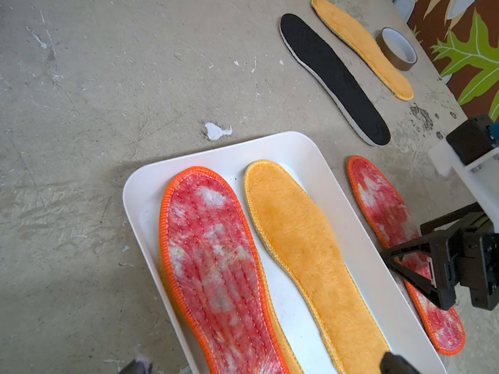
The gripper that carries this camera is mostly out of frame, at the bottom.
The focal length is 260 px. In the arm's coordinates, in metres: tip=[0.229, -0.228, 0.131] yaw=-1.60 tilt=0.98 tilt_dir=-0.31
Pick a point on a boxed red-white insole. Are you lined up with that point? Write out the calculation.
Boxed red-white insole: at (224, 286)
Spot straight below the gripper: (217, 368)
Error right in the picture: about 0.000 m
Error up in the picture: about 0.052 m
Picture right, in the arm's axes = (cos(yaw), sin(yaw)) = (cos(-1.60), sin(-1.60)) = (-0.029, -1.000)
Picture up, in the arm's axes = (-sin(yaw), cos(yaw)) = (1.000, -0.029)
Move = error right * picture right + error up * picture up = 0.000 * (-0.029, -1.000) + 0.052 * (1.000, -0.029) = (0.052, -0.002) m
Target = tip + move = (0.229, -0.228) + (0.052, -0.002) = (0.281, -0.230) m
Distance to move = sqrt(0.052^2 + (-0.002)^2) = 0.052 m
Lined up (within 0.02 m)? 0.052 >= 0.02, so no
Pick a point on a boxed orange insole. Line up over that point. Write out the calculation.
Boxed orange insole: at (312, 271)
Spot straight below the gripper: (217, 368)
Error right in the picture: about 0.085 m
Error up in the picture: about 0.076 m
Picture right, in the arm's axes = (cos(yaw), sin(yaw)) = (cos(-1.60), sin(-1.60)) = (-0.029, -1.000)
Picture up, in the arm's axes = (-sin(yaw), cos(yaw)) = (1.000, -0.029)
Move = error right * picture right + error up * picture up = 0.085 * (-0.029, -1.000) + 0.076 * (1.000, -0.029) = (0.074, -0.087) m
Target = tip + move = (0.229, -0.228) + (0.074, -0.087) = (0.303, -0.315) m
Distance to move = sqrt(0.074^2 + (-0.087)^2) = 0.114 m
Lined up to begin with (within 0.02 m)? 0.114 >= 0.02, so no
